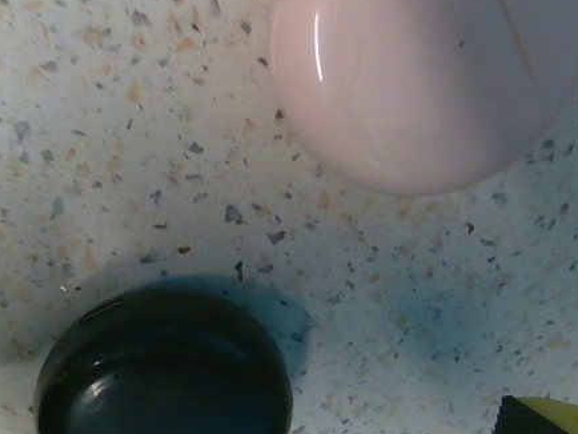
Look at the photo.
Suppose the closed black case at (165, 402) doesn't move. Would the gripper need to move left to come in line with it?
Yes

The closed black case at (165, 402) doesn't move. Which way, right or left, does the pink case at (437, 39) need to travel in the image to reach it?
left

quick one: in the image, would the pink case at (437, 39) go down or up to get to the closed black case at (165, 402)?
down

